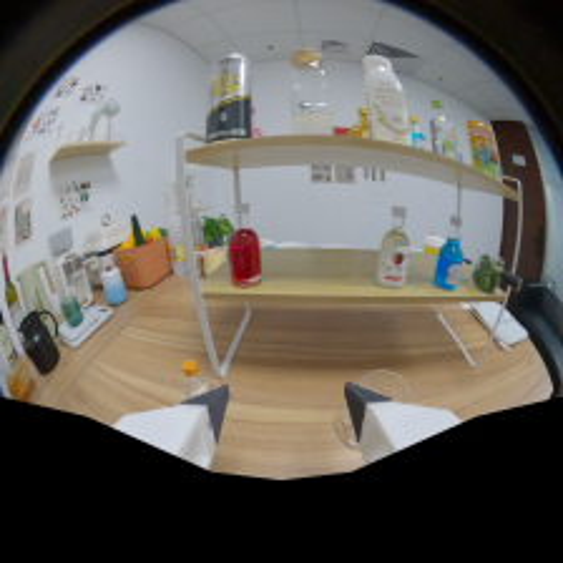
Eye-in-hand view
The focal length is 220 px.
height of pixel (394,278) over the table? 0.176 m
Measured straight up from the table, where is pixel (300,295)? 0.159 m
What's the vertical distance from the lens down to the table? 0.274 m
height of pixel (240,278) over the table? 0.173 m
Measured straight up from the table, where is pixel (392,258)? 0.200 m
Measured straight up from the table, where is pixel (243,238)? 0.220 m
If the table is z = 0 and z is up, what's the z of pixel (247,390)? 0.000 m
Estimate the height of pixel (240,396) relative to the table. 0.000 m
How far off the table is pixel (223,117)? 0.364 m
